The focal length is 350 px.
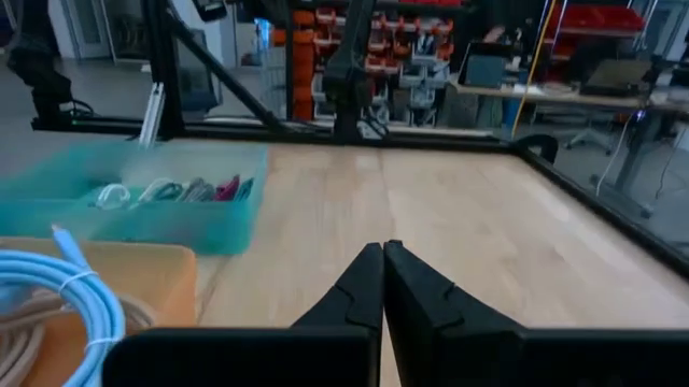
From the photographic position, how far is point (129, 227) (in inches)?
14.07

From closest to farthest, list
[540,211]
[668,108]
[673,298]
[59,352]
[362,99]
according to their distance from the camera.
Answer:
[59,352]
[673,298]
[540,211]
[362,99]
[668,108]

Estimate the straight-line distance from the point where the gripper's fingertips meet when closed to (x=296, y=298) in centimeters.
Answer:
22.3

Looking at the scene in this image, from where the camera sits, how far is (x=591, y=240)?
0.427 metres

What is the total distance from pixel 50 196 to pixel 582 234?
663 mm

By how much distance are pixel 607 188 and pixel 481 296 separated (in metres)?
3.093

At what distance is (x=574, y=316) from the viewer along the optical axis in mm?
310

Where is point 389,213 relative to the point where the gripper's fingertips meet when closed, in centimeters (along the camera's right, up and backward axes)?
(4.6, -0.6, -35.1)

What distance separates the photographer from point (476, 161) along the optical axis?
66.6 cm

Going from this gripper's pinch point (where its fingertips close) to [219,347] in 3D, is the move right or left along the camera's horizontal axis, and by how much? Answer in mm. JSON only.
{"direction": "left", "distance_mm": 23}

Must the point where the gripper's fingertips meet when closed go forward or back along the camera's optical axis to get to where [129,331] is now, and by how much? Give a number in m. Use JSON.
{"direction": "forward", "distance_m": 0.111}

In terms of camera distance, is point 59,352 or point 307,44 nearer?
point 59,352

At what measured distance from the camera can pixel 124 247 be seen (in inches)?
10.71

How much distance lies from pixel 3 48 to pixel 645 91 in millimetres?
3296

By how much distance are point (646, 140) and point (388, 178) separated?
2894mm

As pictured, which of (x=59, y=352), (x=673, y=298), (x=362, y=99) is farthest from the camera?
(x=362, y=99)

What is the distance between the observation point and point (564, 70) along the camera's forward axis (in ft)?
9.077

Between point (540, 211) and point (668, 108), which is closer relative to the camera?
point (540, 211)

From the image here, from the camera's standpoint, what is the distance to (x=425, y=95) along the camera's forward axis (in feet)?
7.410

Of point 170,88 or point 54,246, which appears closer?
point 54,246

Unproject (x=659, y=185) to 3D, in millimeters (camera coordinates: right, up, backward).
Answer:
(2567, 79, -2810)

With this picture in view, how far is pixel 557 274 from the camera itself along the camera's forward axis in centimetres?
36.2

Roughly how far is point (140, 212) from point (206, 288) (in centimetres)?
11.3

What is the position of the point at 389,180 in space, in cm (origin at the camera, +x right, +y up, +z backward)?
(6.9, 2.4, -56.1)

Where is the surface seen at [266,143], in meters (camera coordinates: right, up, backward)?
(-0.173, 0.112, -0.750)

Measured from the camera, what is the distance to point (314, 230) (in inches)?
16.24

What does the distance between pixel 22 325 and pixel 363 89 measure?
59.8 cm
